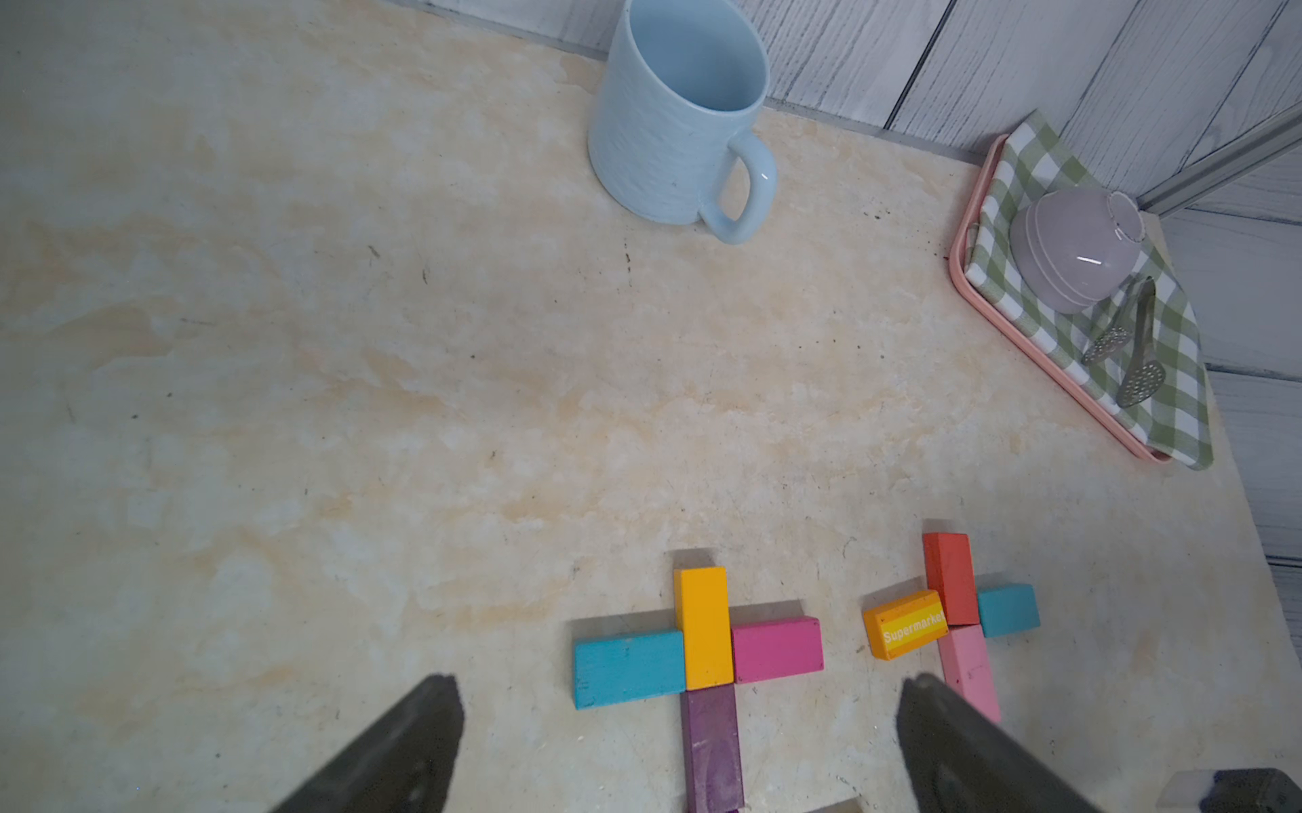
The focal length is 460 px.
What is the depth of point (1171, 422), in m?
0.447
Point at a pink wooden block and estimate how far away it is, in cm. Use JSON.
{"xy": [775, 648], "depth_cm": 26.9}
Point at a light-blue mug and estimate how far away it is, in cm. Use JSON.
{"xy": [716, 66], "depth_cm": 29.6}
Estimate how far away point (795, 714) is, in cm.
27.8
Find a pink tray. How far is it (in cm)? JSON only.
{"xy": [970, 292], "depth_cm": 40.6}
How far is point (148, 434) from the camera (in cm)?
20.8
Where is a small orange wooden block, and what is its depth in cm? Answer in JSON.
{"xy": [906, 622], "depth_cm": 30.1}
